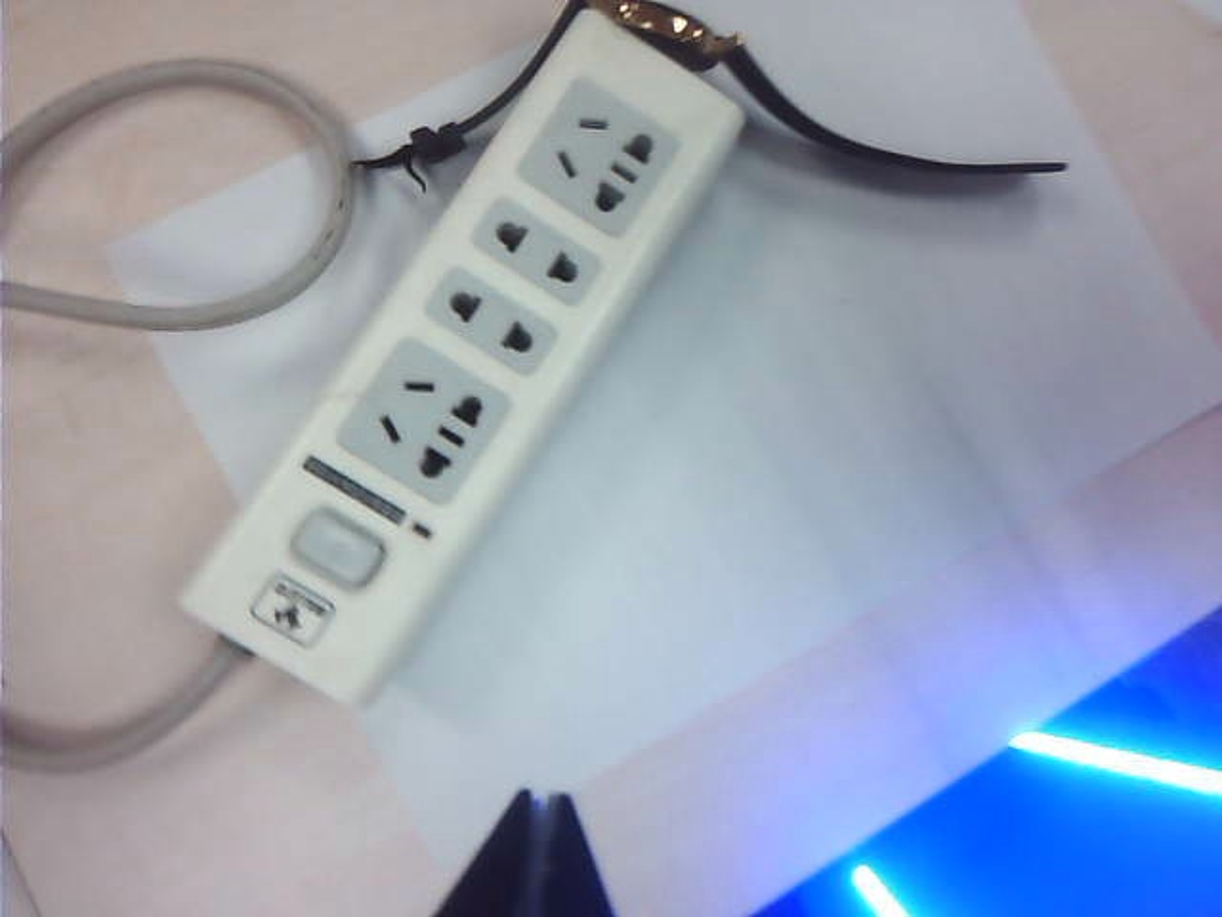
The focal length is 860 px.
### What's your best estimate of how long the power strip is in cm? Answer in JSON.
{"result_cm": 19.5}

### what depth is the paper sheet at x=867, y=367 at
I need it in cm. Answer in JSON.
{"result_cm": 28.1}

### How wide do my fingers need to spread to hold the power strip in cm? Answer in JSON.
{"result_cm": 5.4}

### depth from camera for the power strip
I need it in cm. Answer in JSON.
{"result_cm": 22.4}

